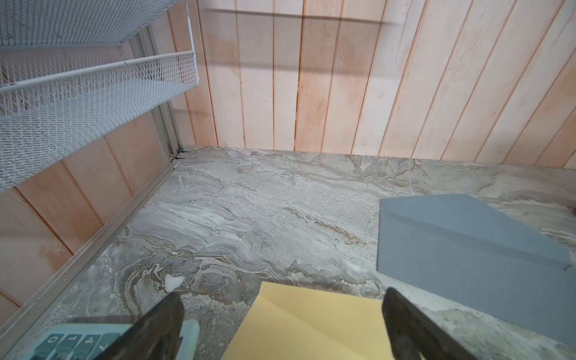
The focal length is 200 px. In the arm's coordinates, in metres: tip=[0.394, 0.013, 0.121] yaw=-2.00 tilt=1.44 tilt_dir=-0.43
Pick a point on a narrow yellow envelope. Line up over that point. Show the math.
Narrow yellow envelope: at (298, 323)
Where the gripper would land: below the image
Gap right in the image ≈ 0.017 m
Gap up in the image ≈ 0.037 m
Image right, in the arm's axes = (cos(yaw), sin(yaw)) = (cos(-2.00), sin(-2.00)) = (-0.416, -0.909)
Image up, in the arm's axes = (-sin(yaw), cos(yaw)) = (0.909, -0.416)
Move = gap right × image right + gap up × image up = 0.017 × (-0.416, -0.909) + 0.037 × (0.909, -0.416) = (0.027, -0.031) m
Goal = tip + move = (0.394, 0.013) + (0.027, -0.031) = (0.421, -0.018) m
Distance to move = √(0.027² + (-0.031)²) = 0.041 m
Lined up already (within 0.02 m)? 0.041 ≥ 0.02, so no
